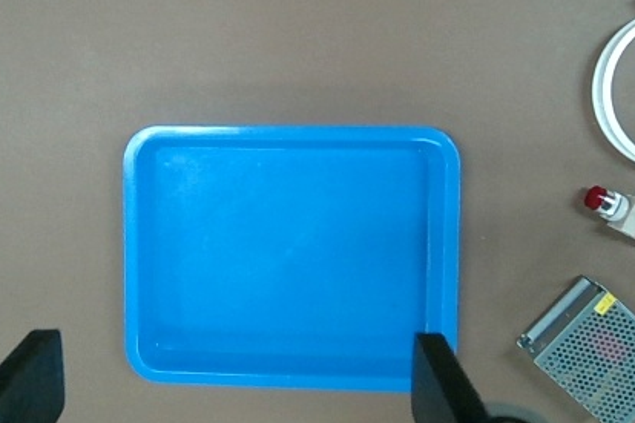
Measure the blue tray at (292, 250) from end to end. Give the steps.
True span ~ 33.1 cm
Opposite edges: (126, 255), (458, 259)
Span in pixels = sqrt((458 - 126)**2 + (259 - 255)**2) = 332 px
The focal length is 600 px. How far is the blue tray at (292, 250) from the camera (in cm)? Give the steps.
Distance = focal length * true span / span in pixels = 600 * 33.1 / 332 = 59.8 cm
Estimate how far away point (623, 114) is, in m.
0.596
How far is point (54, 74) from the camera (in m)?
0.630
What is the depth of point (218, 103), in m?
0.621
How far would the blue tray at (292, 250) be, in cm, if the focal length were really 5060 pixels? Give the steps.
Distance = focal length * true span / span in pixels = 5060 * 33.1 / 332 = 504.5 cm
